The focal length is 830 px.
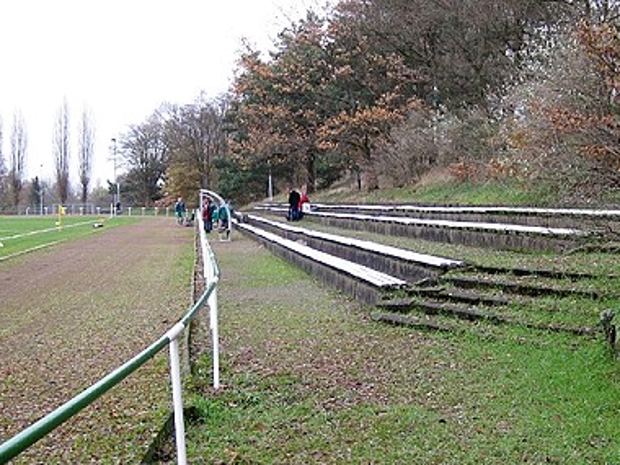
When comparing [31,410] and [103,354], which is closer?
[31,410]

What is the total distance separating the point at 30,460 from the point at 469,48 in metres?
24.4

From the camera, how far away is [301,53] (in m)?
40.4

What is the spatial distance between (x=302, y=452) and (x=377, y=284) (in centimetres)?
559

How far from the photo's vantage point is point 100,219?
6425 centimetres

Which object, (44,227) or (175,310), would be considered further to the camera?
(44,227)

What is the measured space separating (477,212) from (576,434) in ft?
37.9

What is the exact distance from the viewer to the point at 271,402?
6660 mm

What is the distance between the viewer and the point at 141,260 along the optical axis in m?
22.4

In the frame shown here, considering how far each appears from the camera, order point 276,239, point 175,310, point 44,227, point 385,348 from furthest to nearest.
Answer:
point 44,227 > point 276,239 > point 175,310 > point 385,348

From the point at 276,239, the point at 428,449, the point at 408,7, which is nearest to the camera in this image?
the point at 428,449

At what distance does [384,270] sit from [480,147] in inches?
474

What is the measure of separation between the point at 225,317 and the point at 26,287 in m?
6.48

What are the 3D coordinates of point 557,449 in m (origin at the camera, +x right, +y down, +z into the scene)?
(1.54, 1.35, 5.04)

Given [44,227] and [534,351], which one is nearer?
[534,351]

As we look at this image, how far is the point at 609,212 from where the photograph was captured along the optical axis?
1020cm

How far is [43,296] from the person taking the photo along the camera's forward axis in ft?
48.1

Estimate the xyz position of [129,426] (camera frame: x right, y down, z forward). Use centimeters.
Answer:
(-129, 139, 600)

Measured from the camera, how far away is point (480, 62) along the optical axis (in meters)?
26.8

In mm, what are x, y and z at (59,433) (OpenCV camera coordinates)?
(-1770, 1425, 5968)

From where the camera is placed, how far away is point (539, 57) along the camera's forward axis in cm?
2039

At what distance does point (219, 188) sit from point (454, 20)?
31.9m

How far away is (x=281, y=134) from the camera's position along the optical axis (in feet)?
136
